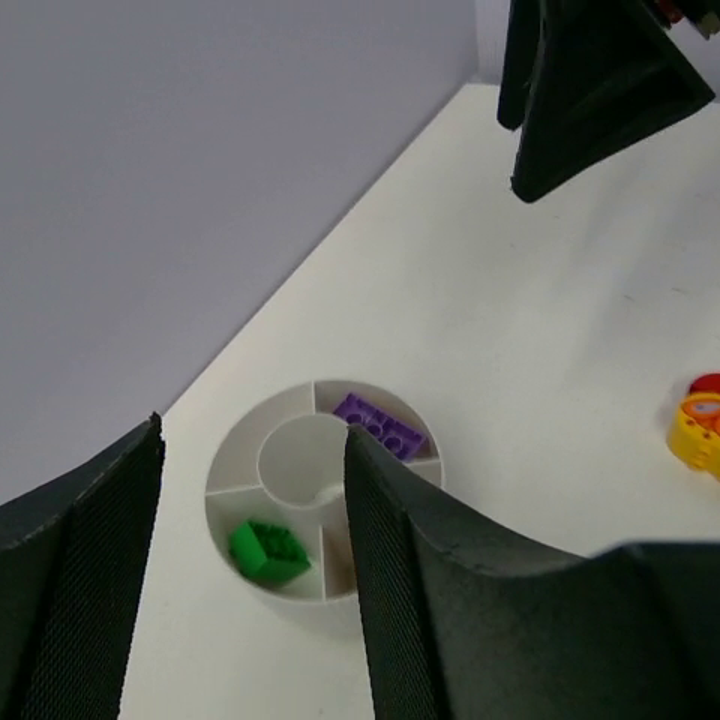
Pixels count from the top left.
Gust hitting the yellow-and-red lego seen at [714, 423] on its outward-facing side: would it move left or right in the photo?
left

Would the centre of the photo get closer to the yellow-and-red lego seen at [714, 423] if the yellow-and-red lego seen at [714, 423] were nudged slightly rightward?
no

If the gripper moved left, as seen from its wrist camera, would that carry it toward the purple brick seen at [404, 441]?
no

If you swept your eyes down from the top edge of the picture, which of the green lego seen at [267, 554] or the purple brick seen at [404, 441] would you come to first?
the purple brick

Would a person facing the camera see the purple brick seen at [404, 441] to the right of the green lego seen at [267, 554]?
no

